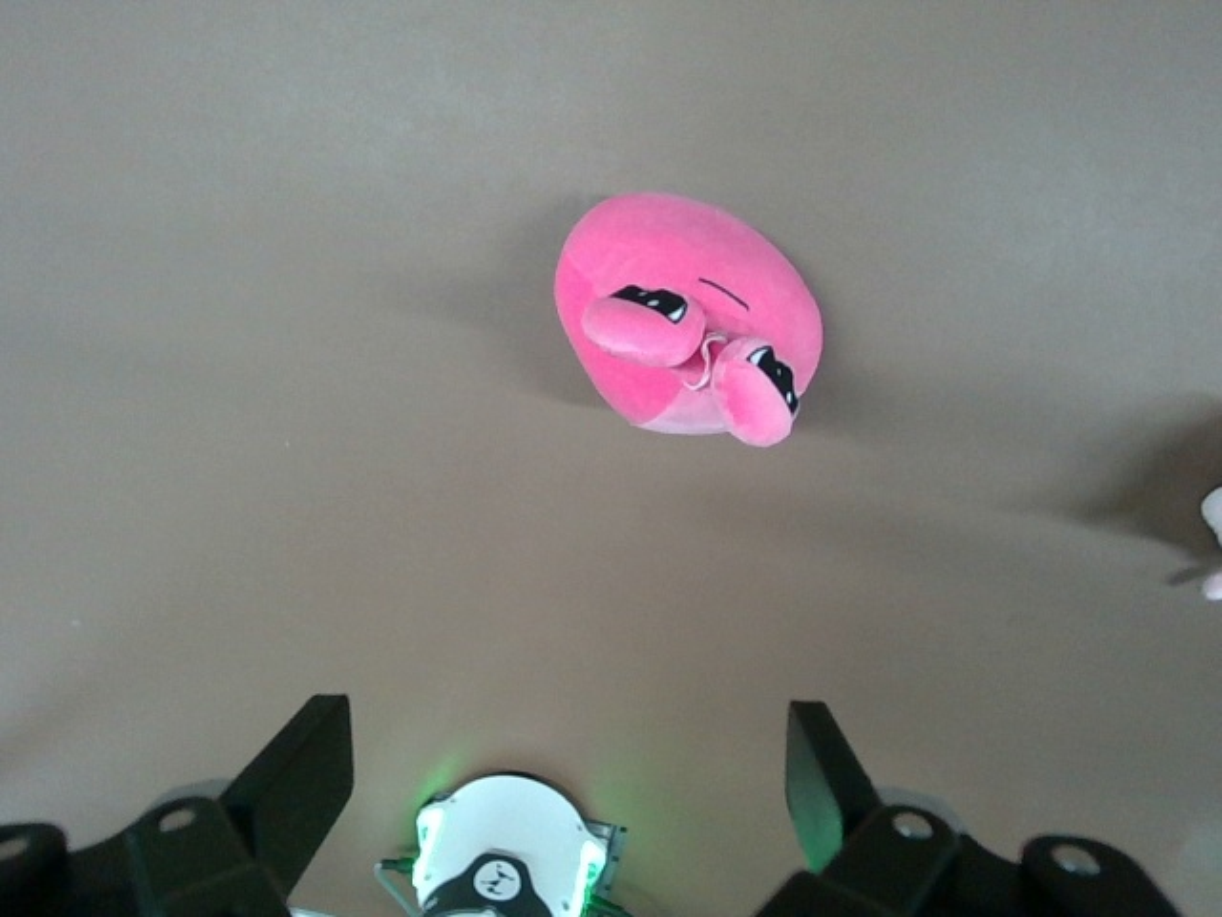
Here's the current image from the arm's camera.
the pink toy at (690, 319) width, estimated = 17.5 centimetres.
